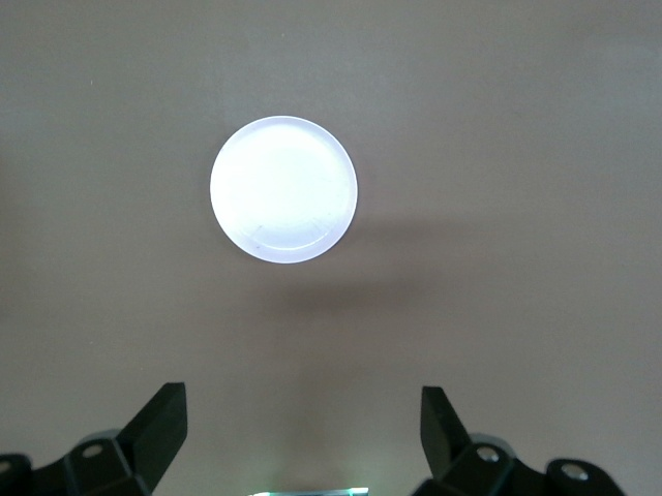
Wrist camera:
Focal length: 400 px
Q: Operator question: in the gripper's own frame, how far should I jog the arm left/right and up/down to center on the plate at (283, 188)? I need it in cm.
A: left: 5.0 cm / up: 9.7 cm
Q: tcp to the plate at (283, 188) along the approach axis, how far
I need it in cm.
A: around 36.7 cm
